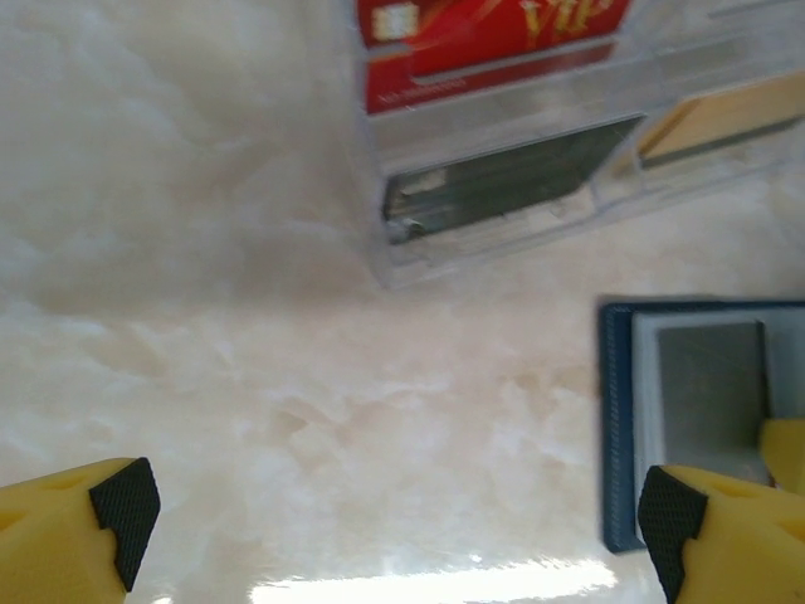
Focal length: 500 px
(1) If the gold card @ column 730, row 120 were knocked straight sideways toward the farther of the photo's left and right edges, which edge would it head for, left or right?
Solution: left
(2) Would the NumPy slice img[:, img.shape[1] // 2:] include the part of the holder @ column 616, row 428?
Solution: yes
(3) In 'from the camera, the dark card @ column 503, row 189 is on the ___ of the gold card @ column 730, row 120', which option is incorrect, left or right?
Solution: right
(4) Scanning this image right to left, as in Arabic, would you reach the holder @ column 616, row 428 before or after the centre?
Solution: before
